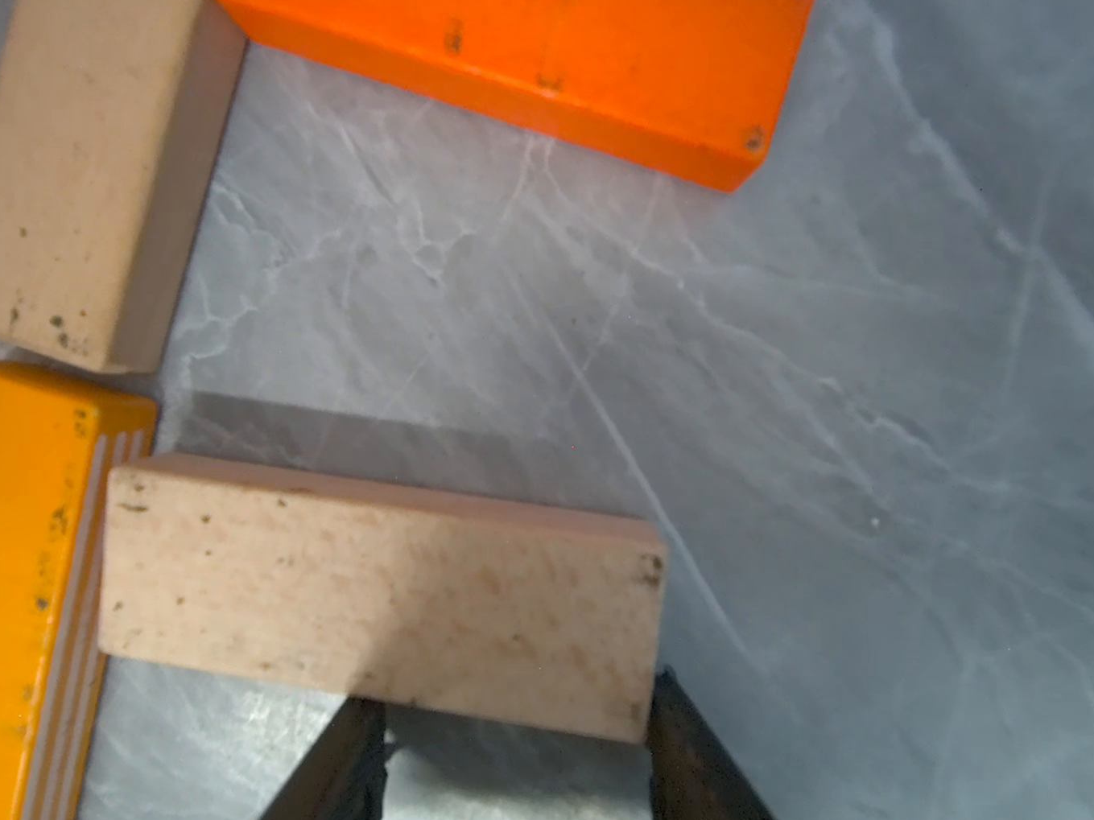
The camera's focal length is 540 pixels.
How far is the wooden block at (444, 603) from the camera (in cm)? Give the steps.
True size ≈ 8.8 cm
Edges: (105, 554), (657, 634)
Size in pixels = √((657 − 105)² + (634 − 554)²) = 558 px
Depth = focal length × true size / size in pixels = 540 × 8.8 / 558 = 8.5 cm
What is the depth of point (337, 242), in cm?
9.8
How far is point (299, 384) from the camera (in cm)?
9.9
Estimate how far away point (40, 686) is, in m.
0.089
